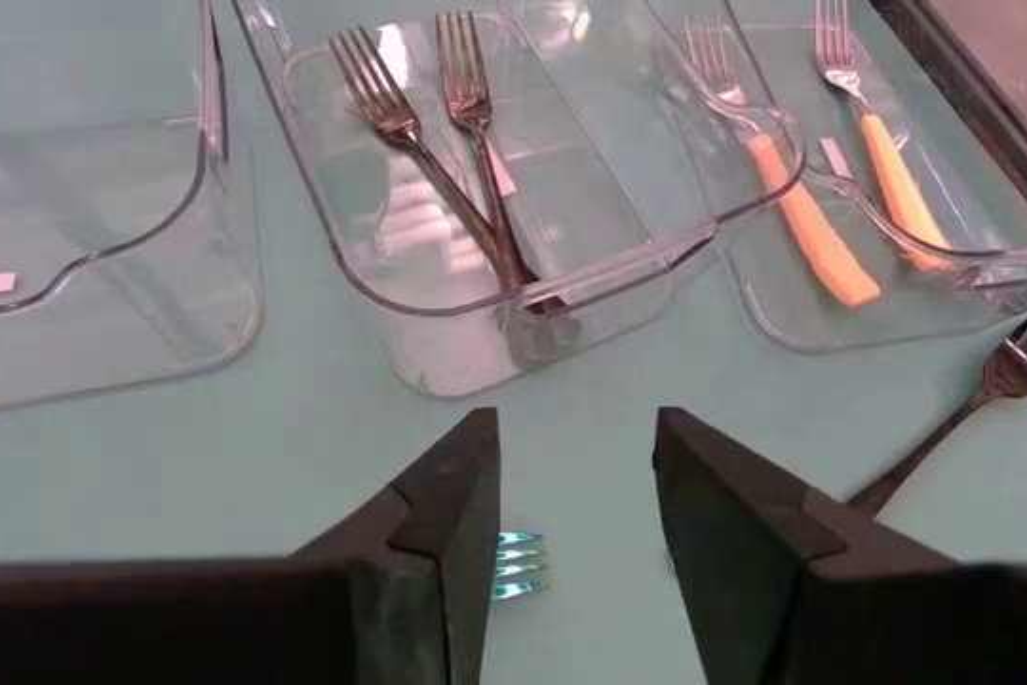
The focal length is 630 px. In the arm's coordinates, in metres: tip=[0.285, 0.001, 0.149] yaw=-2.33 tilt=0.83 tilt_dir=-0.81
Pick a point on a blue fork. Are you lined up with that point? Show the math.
Blue fork: pixel (516, 562)
Spot straight below the gripper: (531, 564)
Gap right in the picture: about -0.006 m
Gap up in the picture: about 0.001 m
Picture right, in the arm's axes = (cos(yaw), sin(yaw)) = (cos(-2.33), sin(-2.33)) = (-0.688, -0.725)
Picture up, in the arm's axes = (-sin(yaw), cos(yaw)) = (0.725, -0.688)
Move = gap right * picture right + gap up * picture up = -0.006 * (-0.688, -0.725) + 0.001 * (0.725, -0.688) = (0.005, 0.004) m
New position = tip + move = (0.285, 0.001) + (0.005, 0.004) = (0.290, 0.005) m
Distance to move = sqrt(0.005^2 + 0.004^2) = 0.006 m
Lined up (within 0.02 m)? 0.006 < 0.02, so yes
